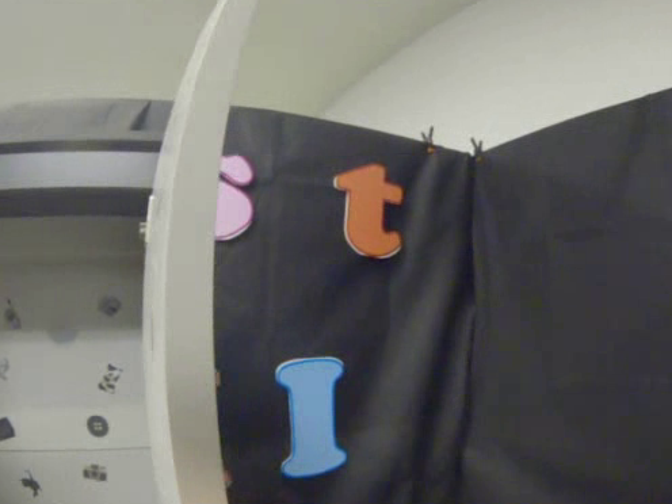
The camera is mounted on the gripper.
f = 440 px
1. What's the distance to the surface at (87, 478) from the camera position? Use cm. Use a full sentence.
The distance between the lens and the surface at (87, 478) is 59.1cm.
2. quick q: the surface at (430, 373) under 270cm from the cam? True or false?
true
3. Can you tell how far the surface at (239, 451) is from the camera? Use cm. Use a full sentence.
The distance from the camera to the surface at (239, 451) comes out to 94.7cm.
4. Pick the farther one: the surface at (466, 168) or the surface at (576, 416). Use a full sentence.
As for the surface at (466, 168) and the surface at (576, 416), the farther away is the surface at (466, 168).
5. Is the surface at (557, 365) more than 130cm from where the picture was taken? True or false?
false
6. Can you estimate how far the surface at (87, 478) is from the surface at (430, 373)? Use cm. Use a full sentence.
The actual distance between the surface at (430, 373) and the surface at (87, 478) is close to 88.2cm.
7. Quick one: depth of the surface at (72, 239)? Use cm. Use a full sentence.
The distance between the lens and the surface at (72, 239) is 73.3cm.
